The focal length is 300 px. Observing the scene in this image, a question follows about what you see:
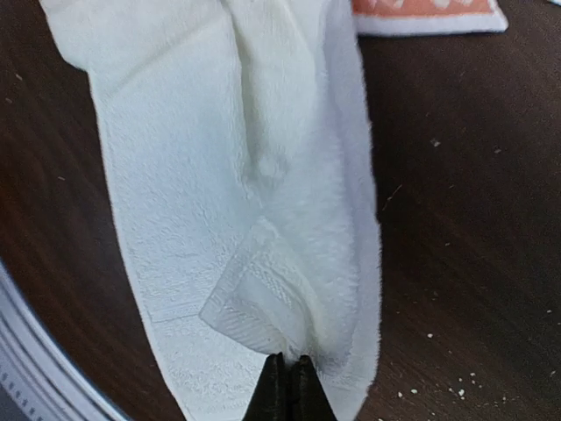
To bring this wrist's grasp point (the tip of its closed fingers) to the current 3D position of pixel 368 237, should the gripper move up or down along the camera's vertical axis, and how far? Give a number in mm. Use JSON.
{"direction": "up", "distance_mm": 39}

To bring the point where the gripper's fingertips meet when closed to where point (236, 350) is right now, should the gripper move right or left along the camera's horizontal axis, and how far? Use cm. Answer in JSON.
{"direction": "left", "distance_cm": 3.0}

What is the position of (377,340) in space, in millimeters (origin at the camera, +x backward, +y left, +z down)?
(-159, -55, 78)

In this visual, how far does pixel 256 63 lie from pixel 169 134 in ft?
0.208

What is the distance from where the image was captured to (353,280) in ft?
0.487

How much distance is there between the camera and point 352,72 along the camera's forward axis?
6.27 inches

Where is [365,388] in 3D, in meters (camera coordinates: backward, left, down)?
(-0.158, -0.050, 0.112)

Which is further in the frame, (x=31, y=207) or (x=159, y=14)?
(x=31, y=207)

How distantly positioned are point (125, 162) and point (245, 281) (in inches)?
4.02

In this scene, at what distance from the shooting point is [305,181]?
0.155m

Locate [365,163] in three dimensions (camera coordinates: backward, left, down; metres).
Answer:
(-0.160, -0.045, -0.025)

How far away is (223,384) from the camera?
0.518ft

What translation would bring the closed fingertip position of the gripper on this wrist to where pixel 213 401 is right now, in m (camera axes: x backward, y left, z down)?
(-0.066, 0.047, 0.068)

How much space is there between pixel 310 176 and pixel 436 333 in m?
0.125

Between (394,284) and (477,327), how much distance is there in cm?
7.2

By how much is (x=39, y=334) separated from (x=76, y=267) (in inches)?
3.36

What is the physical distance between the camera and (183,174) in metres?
0.159

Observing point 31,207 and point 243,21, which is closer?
point 243,21

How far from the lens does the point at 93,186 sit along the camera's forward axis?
168 millimetres

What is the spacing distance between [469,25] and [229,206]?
8.02 inches

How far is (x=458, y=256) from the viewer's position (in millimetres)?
158

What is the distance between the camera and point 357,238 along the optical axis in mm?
154

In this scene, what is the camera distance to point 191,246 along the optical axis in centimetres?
16.0

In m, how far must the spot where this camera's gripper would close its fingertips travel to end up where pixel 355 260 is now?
0.074
